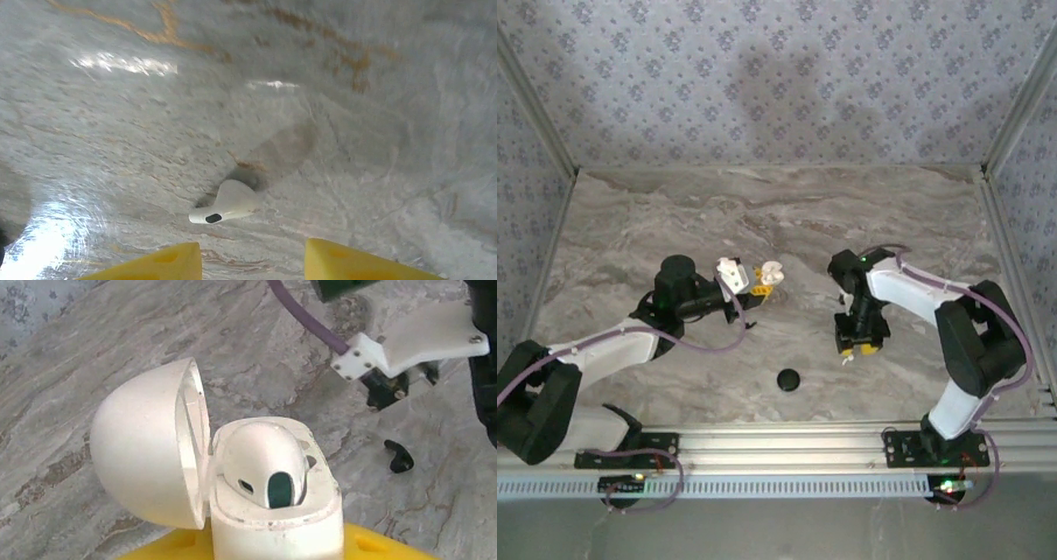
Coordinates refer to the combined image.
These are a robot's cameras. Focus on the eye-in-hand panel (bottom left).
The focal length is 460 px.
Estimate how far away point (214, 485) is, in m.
0.07
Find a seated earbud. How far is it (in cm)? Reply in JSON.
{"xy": [271, 474], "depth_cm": 6.6}
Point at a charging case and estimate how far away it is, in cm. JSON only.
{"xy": [271, 549], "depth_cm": 6.0}
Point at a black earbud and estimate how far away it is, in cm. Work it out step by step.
Position in the image: (397, 456)
Endpoints: (396, 442), (403, 472)
Apparent span = √((403 - 396)² + (472 - 442)²) = 31 px
True span ≈ 2.2 cm
Distance = focal length × true span / apparent span = 460 × 2.2 / 31 = 32.6 cm
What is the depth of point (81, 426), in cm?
42.2
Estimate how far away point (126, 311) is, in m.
0.59
